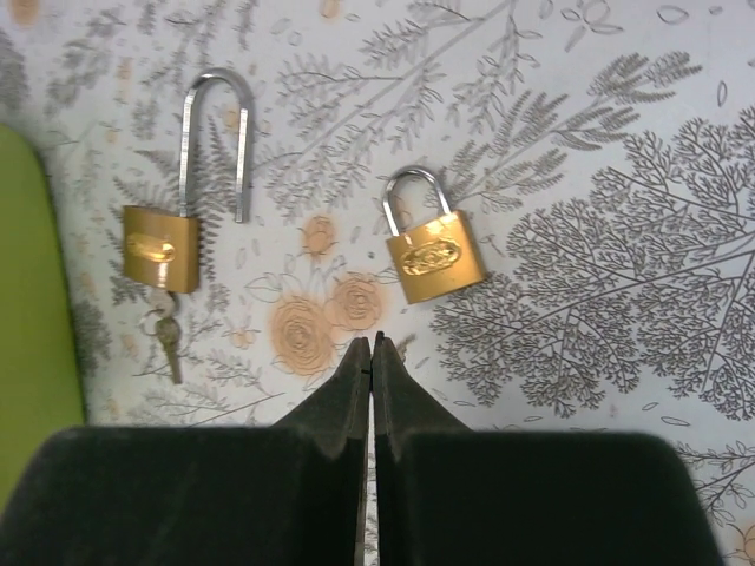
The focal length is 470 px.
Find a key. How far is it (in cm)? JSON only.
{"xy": [166, 327], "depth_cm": 29.9}
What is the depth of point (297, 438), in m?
0.037
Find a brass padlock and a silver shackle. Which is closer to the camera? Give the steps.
Brass padlock: pixel (437, 256), depth ≈ 19.5 cm
Silver shackle: pixel (210, 76), depth ≈ 24.9 cm
Compare the depths: 19.5 < 24.9
Answer: brass padlock
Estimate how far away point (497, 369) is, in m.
0.203
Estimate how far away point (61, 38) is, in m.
0.306
